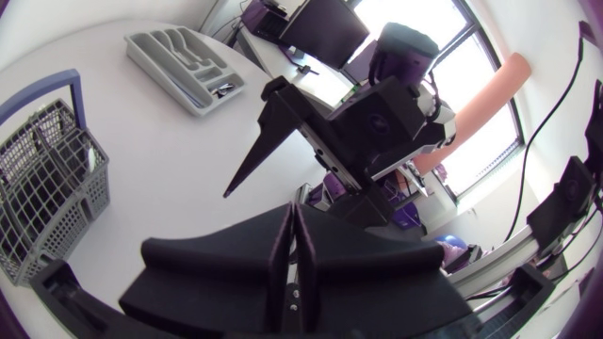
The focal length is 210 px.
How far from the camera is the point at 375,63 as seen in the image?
172mm

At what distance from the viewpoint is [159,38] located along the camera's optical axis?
516mm

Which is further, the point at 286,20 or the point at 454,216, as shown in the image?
the point at 454,216

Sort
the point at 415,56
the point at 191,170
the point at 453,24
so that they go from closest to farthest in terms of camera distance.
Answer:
the point at 415,56 → the point at 191,170 → the point at 453,24

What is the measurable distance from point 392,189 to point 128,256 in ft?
5.982

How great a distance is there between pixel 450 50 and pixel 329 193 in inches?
101.07

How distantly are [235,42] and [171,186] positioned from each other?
53.68 inches

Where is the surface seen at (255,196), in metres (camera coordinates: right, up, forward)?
(-0.082, -0.096, 0.468)

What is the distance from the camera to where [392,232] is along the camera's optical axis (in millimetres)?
2297

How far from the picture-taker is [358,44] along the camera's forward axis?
4.813 ft

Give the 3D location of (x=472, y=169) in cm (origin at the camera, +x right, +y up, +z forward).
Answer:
(283.5, -25.7, 248.0)

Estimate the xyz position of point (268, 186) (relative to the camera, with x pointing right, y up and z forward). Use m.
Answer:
(-0.057, -0.081, 0.513)

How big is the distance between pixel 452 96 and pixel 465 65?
1.512 feet

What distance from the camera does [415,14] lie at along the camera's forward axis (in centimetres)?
170.2

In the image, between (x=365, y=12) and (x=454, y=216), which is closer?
(x=365, y=12)

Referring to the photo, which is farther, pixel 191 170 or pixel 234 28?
pixel 234 28

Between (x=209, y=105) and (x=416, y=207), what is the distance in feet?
11.034

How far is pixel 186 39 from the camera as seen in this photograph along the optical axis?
62.9 cm

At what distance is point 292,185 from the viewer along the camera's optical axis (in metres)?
0.575

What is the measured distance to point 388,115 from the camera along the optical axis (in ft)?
0.437

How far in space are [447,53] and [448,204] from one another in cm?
231.7

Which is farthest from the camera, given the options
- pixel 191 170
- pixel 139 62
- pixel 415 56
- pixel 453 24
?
pixel 453 24

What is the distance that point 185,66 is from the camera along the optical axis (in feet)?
1.646
